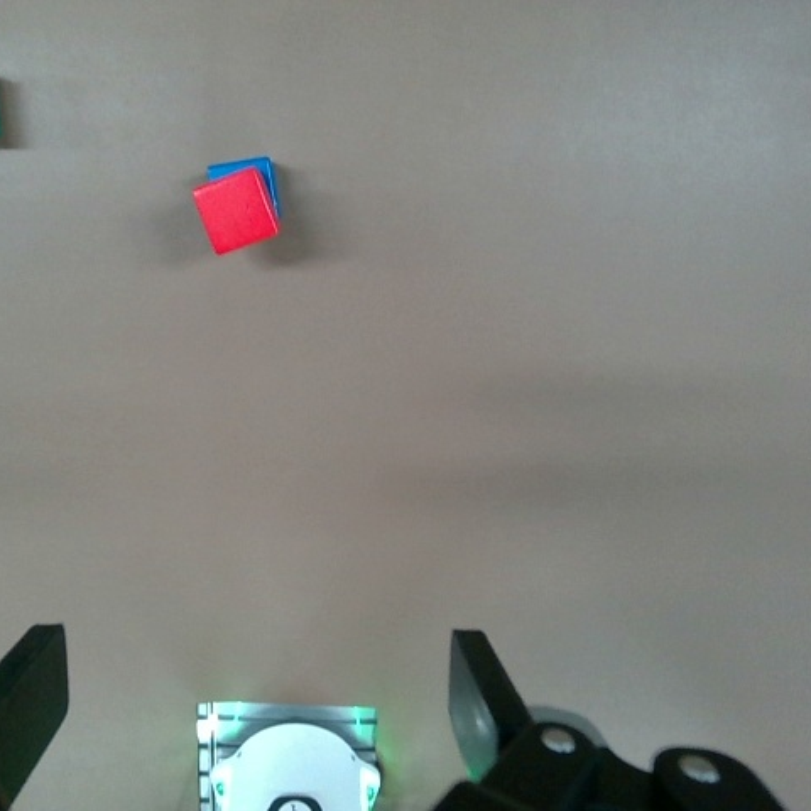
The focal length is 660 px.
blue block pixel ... (x=223, y=171)
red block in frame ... true
